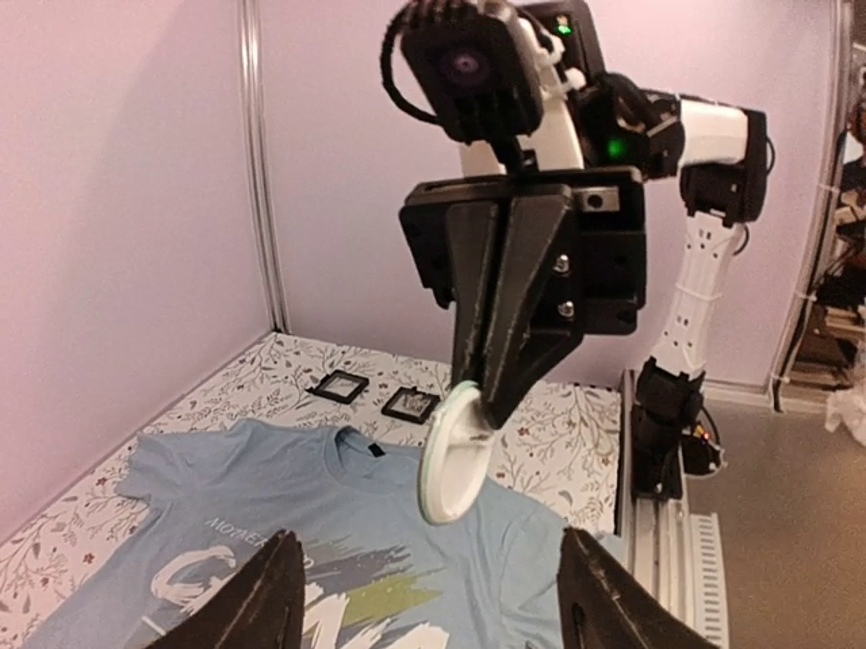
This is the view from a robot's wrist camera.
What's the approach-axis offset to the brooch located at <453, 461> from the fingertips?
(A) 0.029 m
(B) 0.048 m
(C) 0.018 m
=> A
